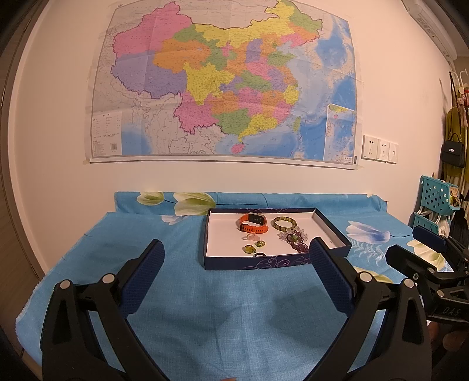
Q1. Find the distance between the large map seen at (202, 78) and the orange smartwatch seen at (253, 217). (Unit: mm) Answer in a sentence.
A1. A straight line from the large map seen at (202, 78) to the orange smartwatch seen at (253, 217) would be 400 millimetres long.

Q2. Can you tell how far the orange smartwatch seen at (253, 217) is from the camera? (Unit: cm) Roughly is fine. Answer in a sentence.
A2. The orange smartwatch seen at (253, 217) sits 44 centimetres from the camera.

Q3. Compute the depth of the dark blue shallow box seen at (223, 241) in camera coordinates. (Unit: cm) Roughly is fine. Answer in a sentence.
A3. Looking through the camera, the dark blue shallow box seen at (223, 241) is about 37 centimetres away.

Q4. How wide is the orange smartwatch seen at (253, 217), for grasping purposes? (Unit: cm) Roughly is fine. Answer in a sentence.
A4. The width across the orange smartwatch seen at (253, 217) works out to 7 centimetres.

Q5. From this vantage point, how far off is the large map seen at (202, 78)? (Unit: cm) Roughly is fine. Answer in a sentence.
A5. The camera sees the large map seen at (202, 78) at a depth of 43 centimetres.

